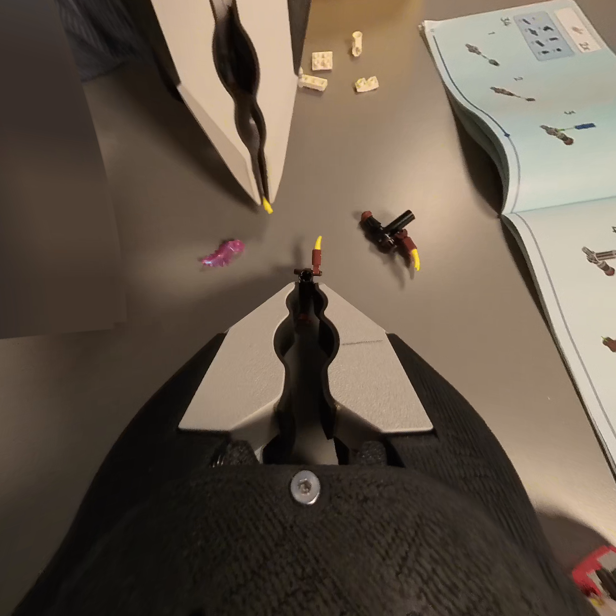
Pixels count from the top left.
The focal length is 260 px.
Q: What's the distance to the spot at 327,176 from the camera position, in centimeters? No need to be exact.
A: Roughly 18 cm
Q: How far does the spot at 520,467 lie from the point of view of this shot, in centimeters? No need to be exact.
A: Roughly 12 cm
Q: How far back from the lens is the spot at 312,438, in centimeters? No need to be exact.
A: Roughly 13 cm
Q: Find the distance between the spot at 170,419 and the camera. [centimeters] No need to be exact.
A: Roughly 7 cm
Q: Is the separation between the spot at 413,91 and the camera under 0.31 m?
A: Yes
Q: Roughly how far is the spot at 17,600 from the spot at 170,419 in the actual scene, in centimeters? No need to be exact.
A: Roughly 15 cm
